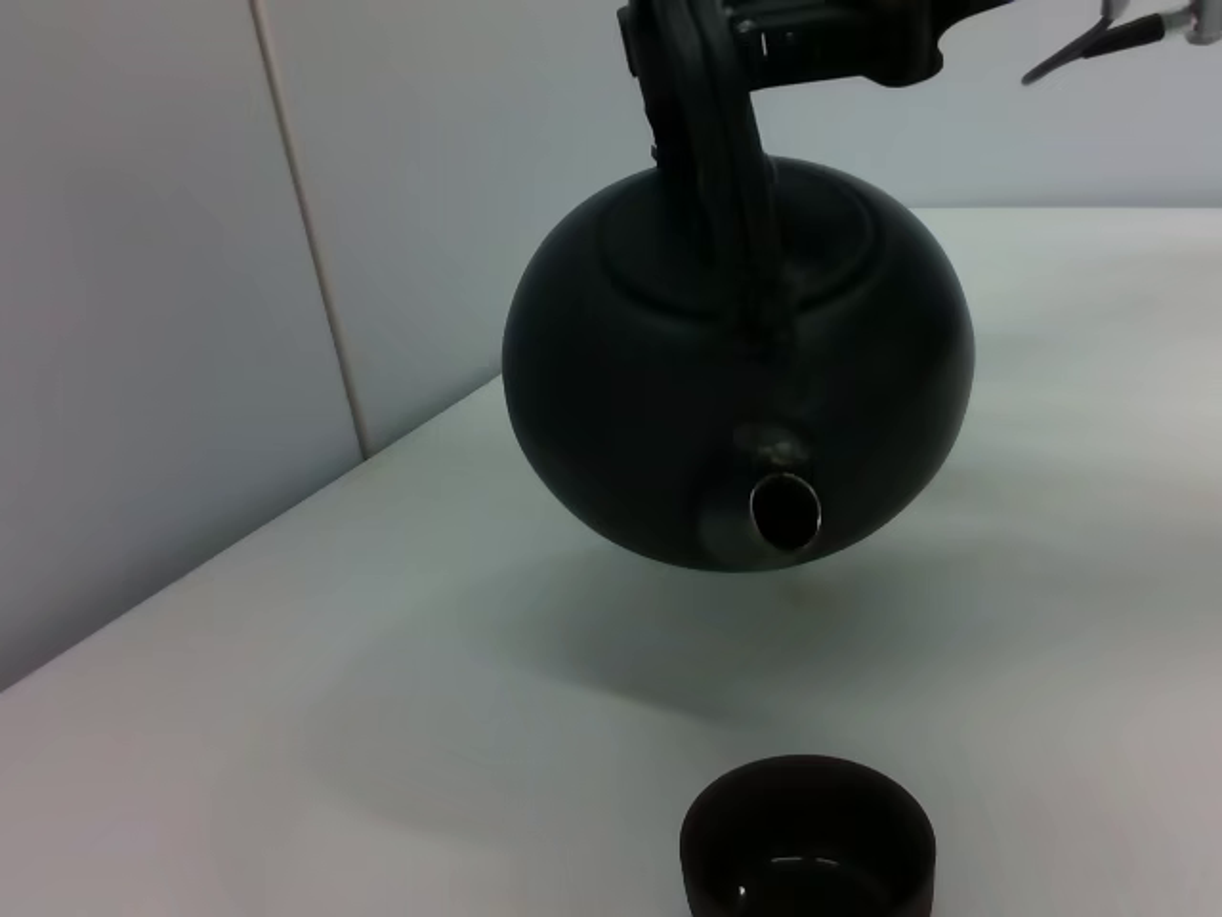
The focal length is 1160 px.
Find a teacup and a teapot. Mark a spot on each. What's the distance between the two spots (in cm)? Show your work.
Teacup: pixel (812, 841), depth: about 25.9 cm
Teapot: pixel (745, 365), depth: about 25.5 cm
Offset across the image: about 10.6 cm
Depth offset = 25.9 - 25.5 = 0.4 cm
Total distance = sqrt(offset across the image^2 + depth offset^2) = sqrt(10.6^2 + 0.4^2) = 10.6 cm
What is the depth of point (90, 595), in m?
0.425
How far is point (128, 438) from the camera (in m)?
0.428
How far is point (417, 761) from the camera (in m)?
0.323
